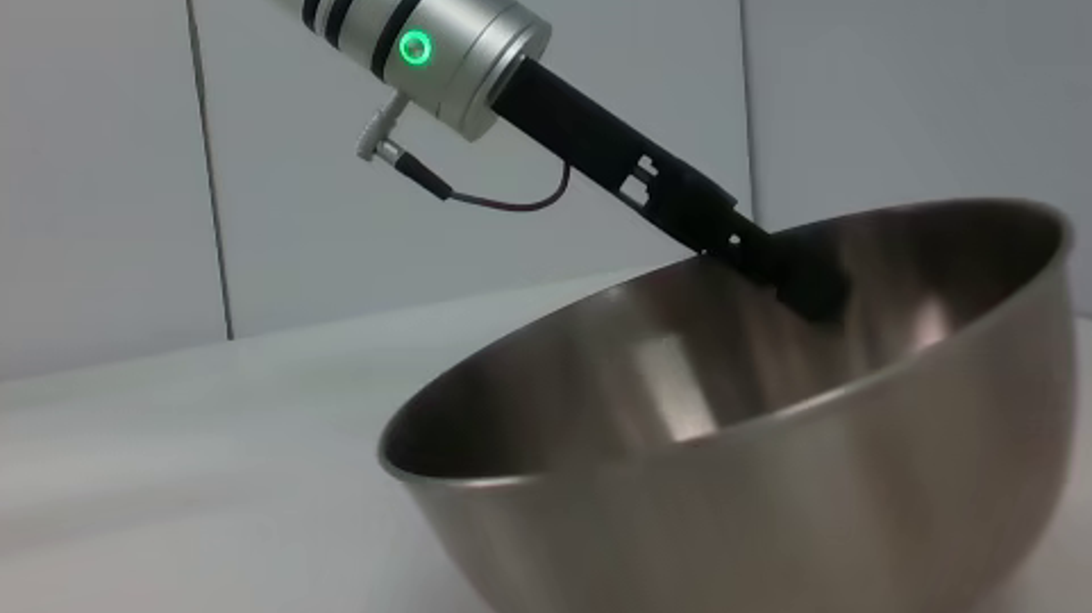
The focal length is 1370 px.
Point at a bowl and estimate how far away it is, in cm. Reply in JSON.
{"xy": [709, 496], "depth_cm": 36.5}
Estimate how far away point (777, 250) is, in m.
0.539
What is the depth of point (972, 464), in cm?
37.7
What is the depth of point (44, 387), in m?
0.842
